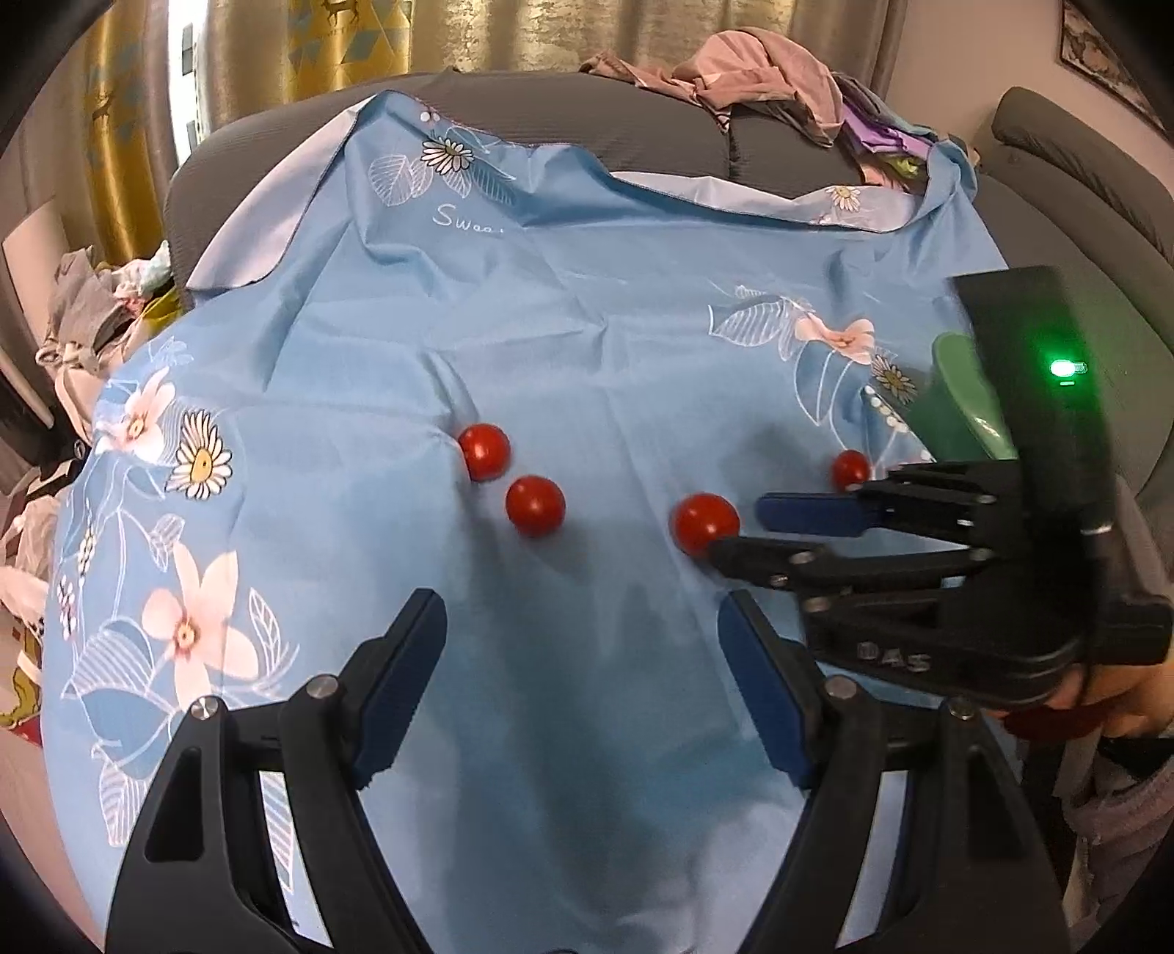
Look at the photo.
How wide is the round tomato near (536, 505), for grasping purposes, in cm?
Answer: approximately 2.7 cm
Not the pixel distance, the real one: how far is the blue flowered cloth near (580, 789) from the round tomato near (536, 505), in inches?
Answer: approximately 4.8 in
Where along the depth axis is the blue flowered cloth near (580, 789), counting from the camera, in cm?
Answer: approximately 13.6 cm
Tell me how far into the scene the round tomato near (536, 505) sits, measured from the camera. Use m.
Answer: approximately 0.200 m
